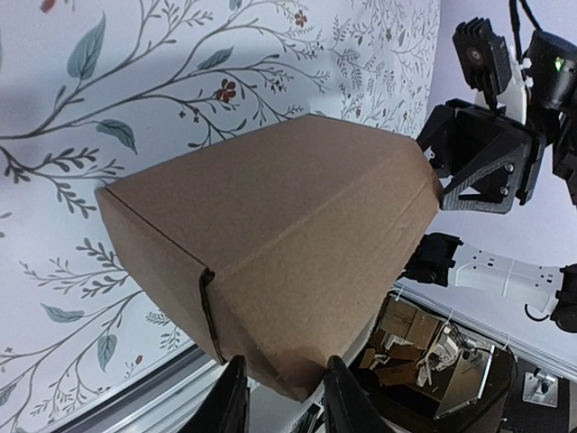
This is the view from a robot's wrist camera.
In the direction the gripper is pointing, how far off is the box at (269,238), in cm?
2.4 centimeters.
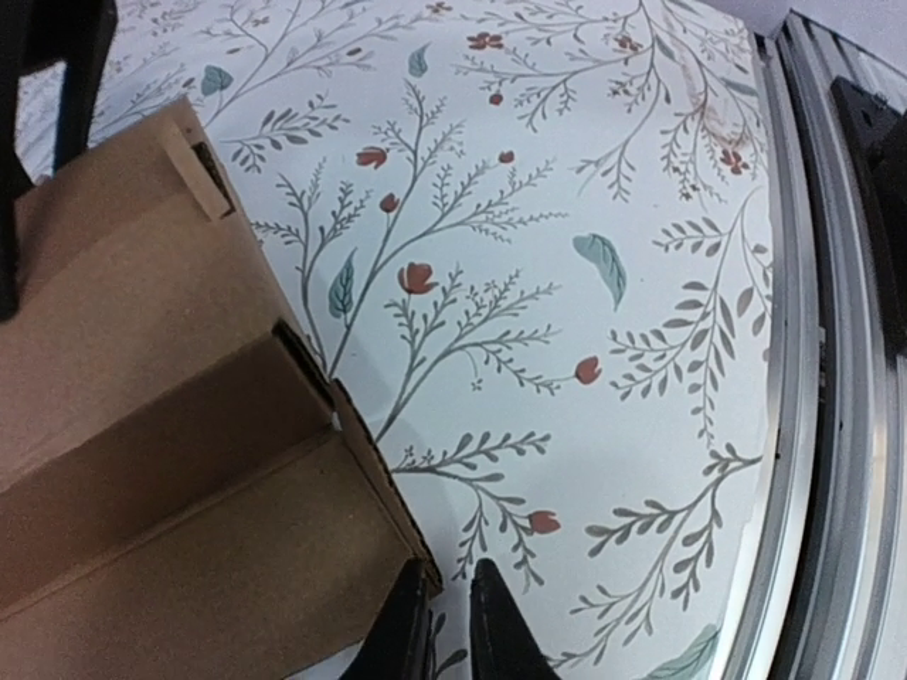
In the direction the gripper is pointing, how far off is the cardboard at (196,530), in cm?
1.3 centimeters.
